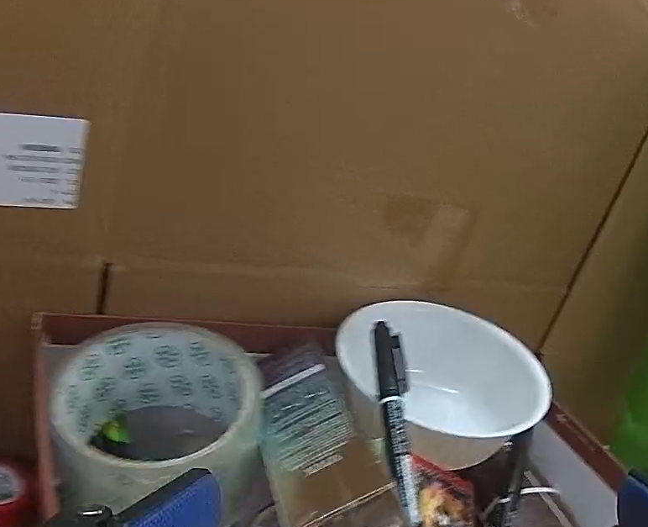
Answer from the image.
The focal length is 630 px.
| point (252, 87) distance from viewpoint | 10.1 inches |
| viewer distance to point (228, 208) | 11.1 inches |
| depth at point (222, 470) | 8.3 inches |
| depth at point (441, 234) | 13.8 inches |
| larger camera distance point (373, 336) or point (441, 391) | point (441, 391) |
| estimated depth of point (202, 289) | 11.7 inches |
